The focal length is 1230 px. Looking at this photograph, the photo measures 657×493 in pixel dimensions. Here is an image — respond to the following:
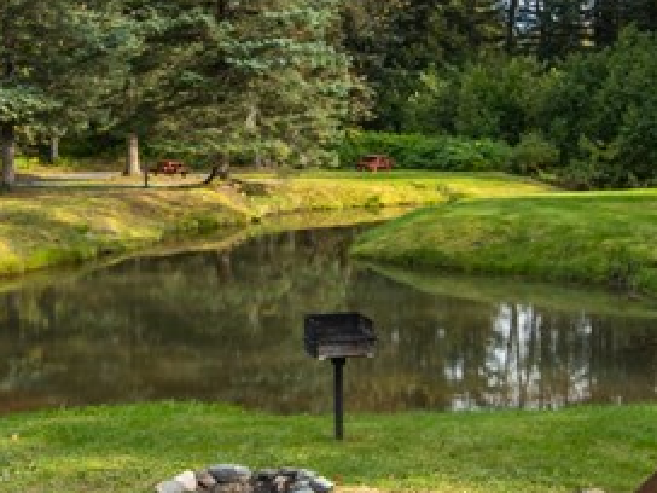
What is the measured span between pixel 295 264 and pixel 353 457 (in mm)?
15311

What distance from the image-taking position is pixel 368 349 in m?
10.4

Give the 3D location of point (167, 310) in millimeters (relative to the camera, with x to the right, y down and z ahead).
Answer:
(-2626, 1023, 19803)

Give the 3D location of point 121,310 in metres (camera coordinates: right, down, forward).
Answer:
(-3.36, 1.02, 19.71)

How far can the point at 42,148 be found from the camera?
148 feet

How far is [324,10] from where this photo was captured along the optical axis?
33453mm

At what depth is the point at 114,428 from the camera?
37.6 ft

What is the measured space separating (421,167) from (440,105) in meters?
4.28

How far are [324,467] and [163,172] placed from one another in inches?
1184

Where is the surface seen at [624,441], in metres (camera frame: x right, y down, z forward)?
(2.42, 1.60, 10.39)

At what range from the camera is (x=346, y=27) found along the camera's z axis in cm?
5127

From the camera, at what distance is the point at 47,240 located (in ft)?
84.3

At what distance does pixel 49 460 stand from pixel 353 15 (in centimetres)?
4200

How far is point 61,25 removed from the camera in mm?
30500

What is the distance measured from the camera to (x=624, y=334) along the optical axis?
58.4ft

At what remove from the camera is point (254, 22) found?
105 ft

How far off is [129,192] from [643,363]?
723 inches
